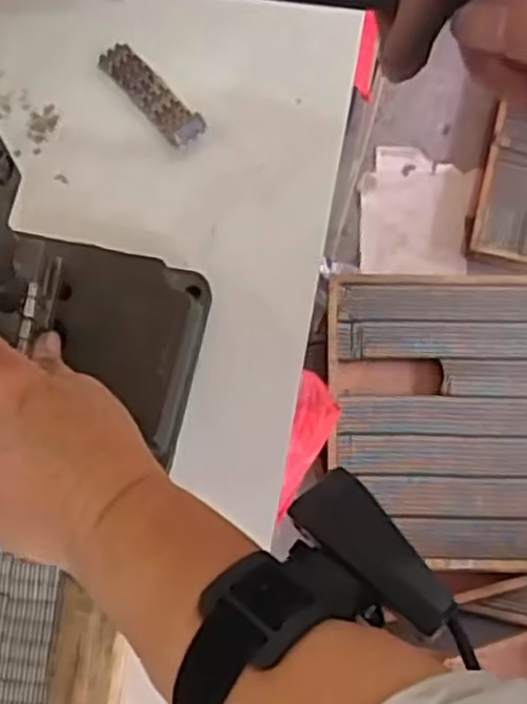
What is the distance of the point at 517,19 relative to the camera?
22.0cm

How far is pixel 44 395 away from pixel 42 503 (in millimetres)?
41

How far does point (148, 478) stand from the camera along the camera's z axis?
0.993 ft

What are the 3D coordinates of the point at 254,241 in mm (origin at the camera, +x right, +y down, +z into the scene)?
(-5, -58, 444)

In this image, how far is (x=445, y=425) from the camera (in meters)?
1.05

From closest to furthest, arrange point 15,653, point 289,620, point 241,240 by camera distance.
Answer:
point 289,620 → point 15,653 → point 241,240

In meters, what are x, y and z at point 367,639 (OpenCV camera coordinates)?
(0.034, 0.094, 0.252)

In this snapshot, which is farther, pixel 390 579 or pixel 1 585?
pixel 1 585

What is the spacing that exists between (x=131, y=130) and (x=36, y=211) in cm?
7.2

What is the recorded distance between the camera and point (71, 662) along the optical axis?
12.34 inches

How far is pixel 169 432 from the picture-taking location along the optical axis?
0.39 meters

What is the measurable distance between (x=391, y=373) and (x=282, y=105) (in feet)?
2.15

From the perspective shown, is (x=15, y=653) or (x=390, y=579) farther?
(x=15, y=653)

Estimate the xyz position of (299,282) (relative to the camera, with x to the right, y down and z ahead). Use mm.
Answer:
(20, -36, 434)

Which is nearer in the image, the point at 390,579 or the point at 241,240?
the point at 390,579

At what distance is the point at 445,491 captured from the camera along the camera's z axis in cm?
101.5

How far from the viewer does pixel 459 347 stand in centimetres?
109.8

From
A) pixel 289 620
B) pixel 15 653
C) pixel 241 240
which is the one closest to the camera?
pixel 289 620

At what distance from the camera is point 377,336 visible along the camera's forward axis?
1.10m

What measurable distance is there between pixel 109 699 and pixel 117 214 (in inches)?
9.96

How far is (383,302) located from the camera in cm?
111.3

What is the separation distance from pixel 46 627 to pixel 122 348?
139mm

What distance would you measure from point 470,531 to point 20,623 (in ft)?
2.53
